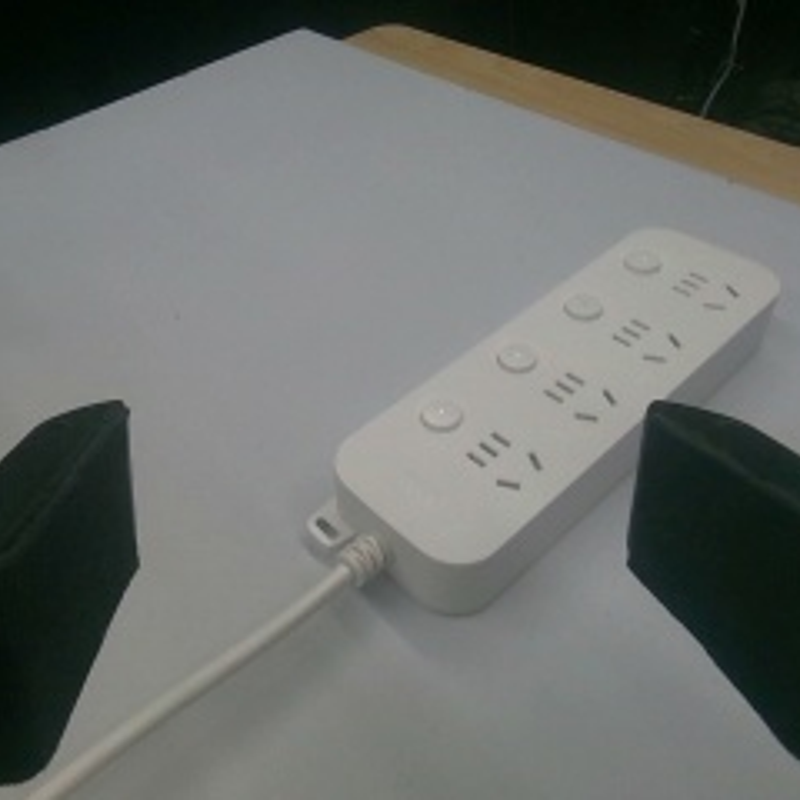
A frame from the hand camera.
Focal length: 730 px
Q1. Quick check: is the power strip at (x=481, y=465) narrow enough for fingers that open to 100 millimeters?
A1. Yep.

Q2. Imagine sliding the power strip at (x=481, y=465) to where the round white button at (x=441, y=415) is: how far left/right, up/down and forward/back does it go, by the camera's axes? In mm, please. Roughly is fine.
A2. 11 millimeters left, 17 millimeters up and 15 millimeters forward.

